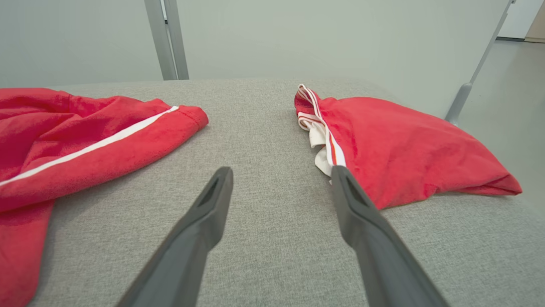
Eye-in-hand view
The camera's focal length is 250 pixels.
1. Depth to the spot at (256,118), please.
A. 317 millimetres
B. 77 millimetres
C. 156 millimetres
A
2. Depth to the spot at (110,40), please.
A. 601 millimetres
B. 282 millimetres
A
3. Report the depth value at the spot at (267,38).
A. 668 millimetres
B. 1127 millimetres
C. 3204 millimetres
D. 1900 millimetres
A
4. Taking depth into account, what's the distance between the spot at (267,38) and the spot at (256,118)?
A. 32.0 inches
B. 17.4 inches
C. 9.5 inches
B
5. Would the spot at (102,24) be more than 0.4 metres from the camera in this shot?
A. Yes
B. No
A
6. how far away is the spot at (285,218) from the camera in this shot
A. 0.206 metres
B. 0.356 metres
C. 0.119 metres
A
